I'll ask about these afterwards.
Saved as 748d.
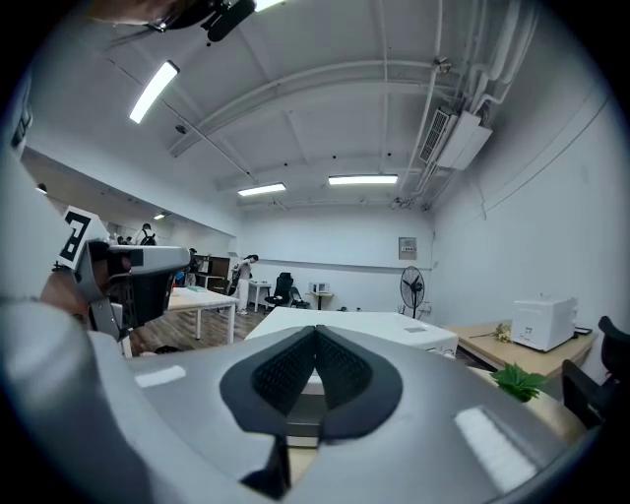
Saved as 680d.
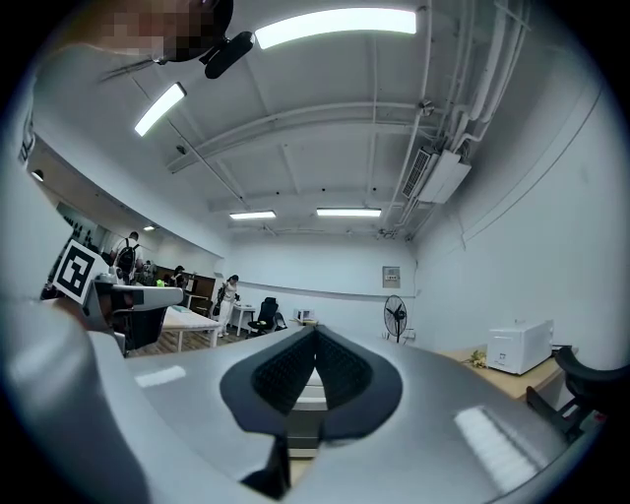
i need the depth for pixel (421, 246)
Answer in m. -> ~3.35 m
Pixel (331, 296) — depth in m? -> ~3.84 m
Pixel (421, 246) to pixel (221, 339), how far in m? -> ~5.33 m
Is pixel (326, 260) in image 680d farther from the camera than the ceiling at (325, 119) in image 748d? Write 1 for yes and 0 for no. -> 1
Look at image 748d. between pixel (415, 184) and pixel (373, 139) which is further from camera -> pixel (415, 184)
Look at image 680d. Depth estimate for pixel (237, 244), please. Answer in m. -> ~4.78 m
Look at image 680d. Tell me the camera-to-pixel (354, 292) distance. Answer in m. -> ~3.72 m
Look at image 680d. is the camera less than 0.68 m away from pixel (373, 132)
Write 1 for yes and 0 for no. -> 0
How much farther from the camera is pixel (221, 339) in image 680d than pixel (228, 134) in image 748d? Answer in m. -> 0.62 m
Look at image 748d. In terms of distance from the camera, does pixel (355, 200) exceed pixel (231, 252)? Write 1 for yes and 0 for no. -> 0
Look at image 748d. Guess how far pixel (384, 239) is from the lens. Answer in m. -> ~3.62 m
